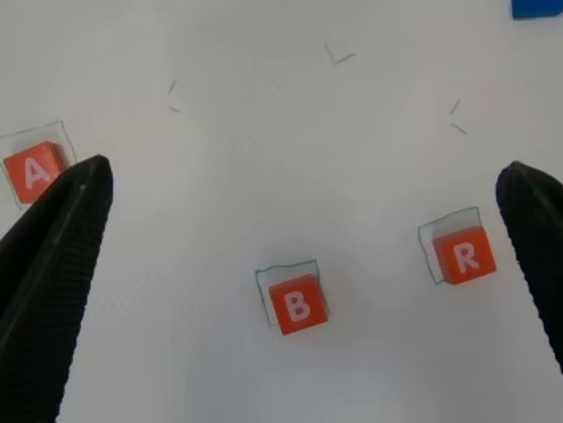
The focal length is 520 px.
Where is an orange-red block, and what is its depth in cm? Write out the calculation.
Position in the image: (35, 166)
Edge pixels: (11, 183), (62, 161)
Apparent size = sqrt((62 - 11)^2 + (183 - 161)^2) = 56 px
Real size: about 3.3 cm
Distance from the camera = focal length * real size / apparent size = 520 * 3.3 / 56 = 30.6 cm
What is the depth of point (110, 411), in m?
0.323
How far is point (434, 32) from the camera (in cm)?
33.4
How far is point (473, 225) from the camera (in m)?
0.334
